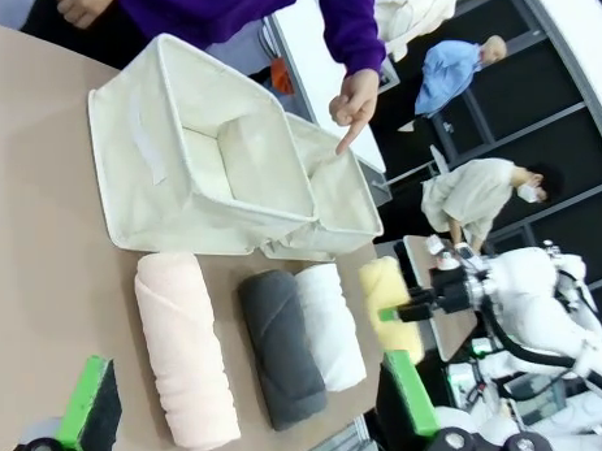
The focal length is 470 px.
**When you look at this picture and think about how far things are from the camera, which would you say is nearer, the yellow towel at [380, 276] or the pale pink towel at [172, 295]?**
pale pink towel

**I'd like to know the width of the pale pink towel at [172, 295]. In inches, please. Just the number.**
3.0

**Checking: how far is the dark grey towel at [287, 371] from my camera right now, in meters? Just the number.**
0.607

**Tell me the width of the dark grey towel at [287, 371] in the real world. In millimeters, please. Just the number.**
73

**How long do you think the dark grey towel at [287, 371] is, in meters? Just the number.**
0.208

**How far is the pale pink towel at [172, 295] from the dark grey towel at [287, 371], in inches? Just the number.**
8.4

